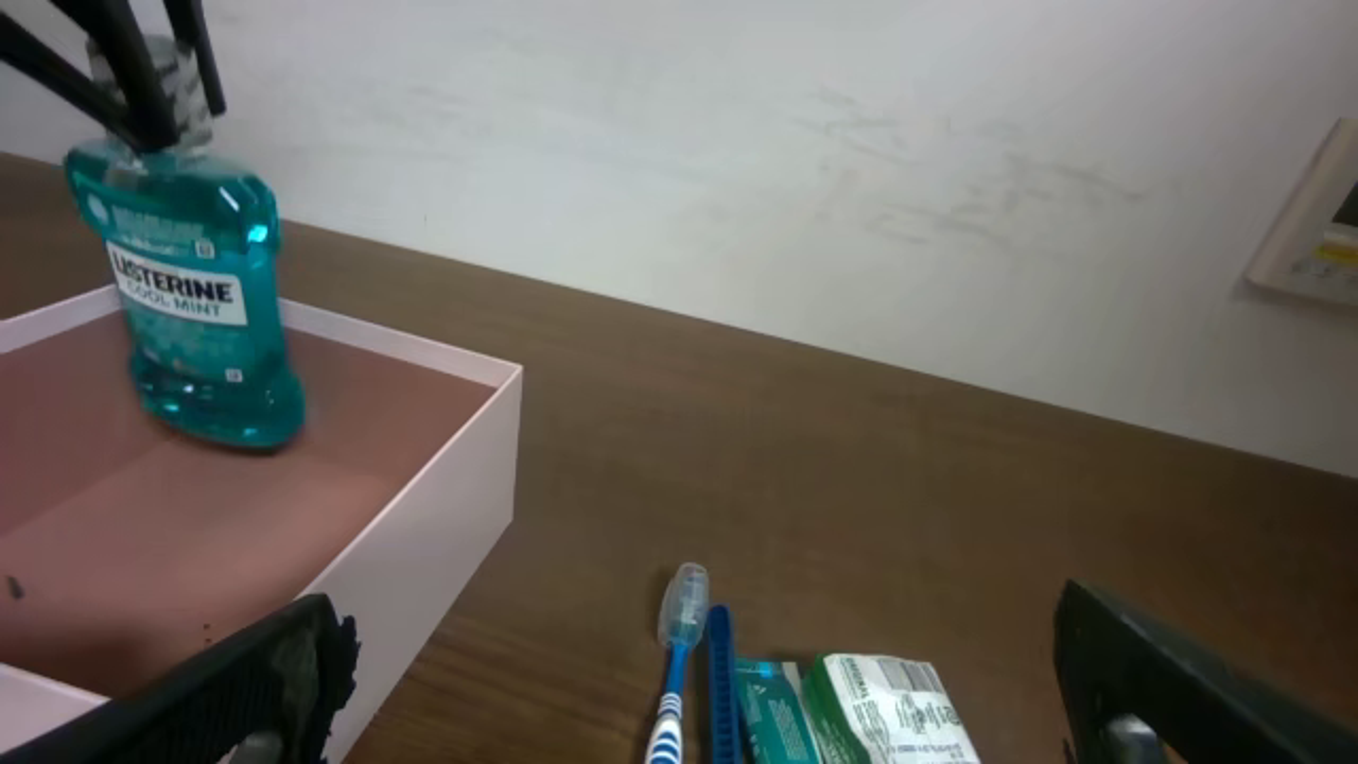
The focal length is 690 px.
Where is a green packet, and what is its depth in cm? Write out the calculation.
Location: (767, 678)
Endpoints: (743, 719), (801, 705)
Apparent span = √((801 - 743)² + (719 - 705)²) = 60 px
Real span ≈ 2.4 cm
Depth = focal length × real span / apparent span = 690 × 2.4 / 60 = 27.6 cm
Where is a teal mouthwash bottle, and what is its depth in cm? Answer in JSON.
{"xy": [181, 213], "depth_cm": 26.6}
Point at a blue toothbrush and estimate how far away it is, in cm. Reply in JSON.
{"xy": [686, 595], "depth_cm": 31.1}
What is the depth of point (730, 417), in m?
0.497
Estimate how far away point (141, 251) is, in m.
0.279
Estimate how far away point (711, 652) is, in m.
0.297
